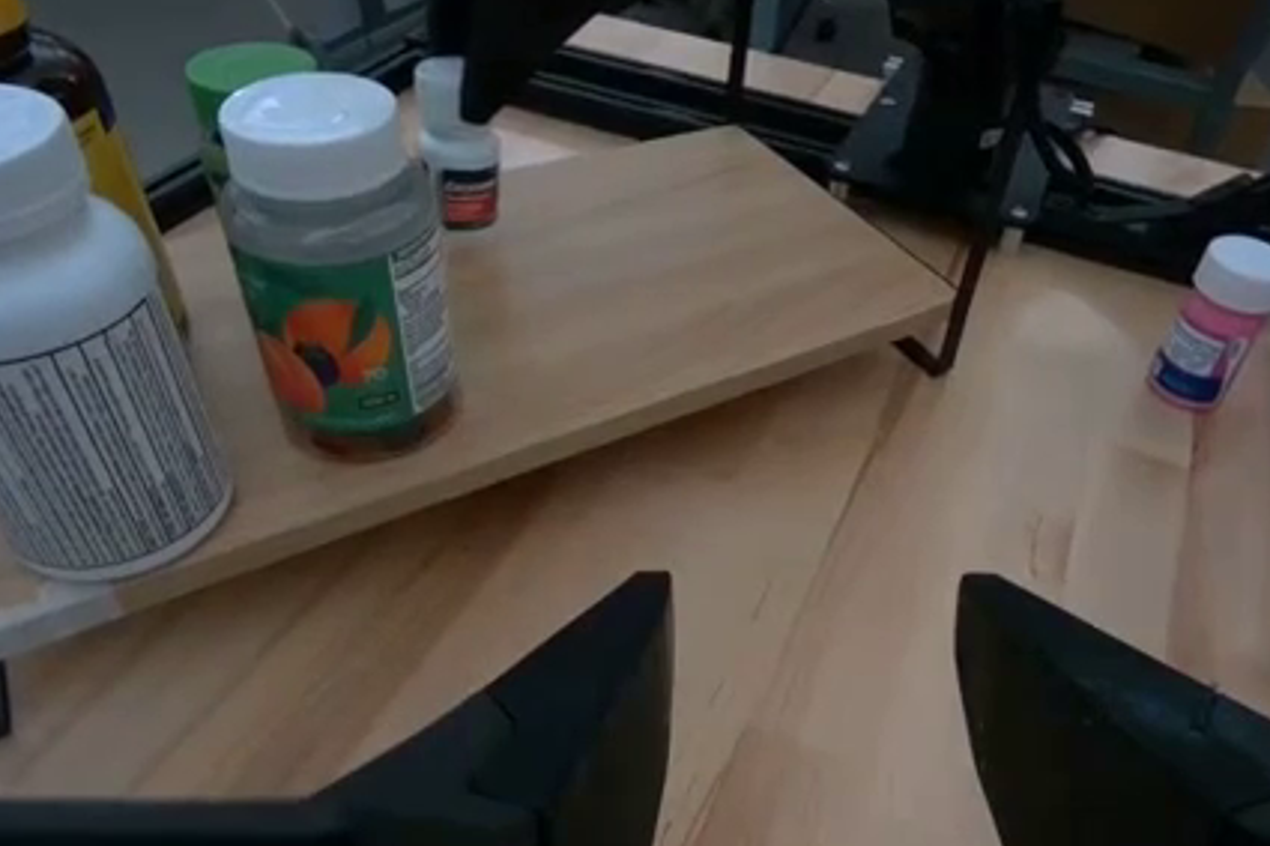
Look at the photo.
Operator: If a torch held at the camera lights two identical objects, which ends up lit more weakly, the white bottle at pixel column 7, row 303 or the small pink bottle at pixel column 1244, row 279?
Robot: the small pink bottle
Operator: Making a two-panel strip of the white bottle at pixel column 7, row 303 and the small pink bottle at pixel column 1244, row 279 arranged as they are in the photo, which panel goes on the right, the white bottle at pixel column 7, row 303 or the small pink bottle at pixel column 1244, row 279?
Robot: the small pink bottle
Operator: Taking x as the pixel column, increasing rightward, which object would argmax over x return: the white bottle at pixel column 7, row 303 or the small pink bottle at pixel column 1244, row 279?
Robot: the small pink bottle
Operator: If the white bottle at pixel column 7, row 303 and the small pink bottle at pixel column 1244, row 279 were towed in a line straight toward the camera, would the white bottle at pixel column 7, row 303 be in front?
Robot: yes
